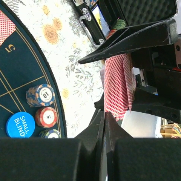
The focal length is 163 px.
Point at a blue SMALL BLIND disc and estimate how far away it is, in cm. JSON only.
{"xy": [20, 124], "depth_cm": 27.8}
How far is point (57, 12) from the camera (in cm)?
39.6
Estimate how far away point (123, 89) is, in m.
0.183
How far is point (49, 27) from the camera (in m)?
0.371
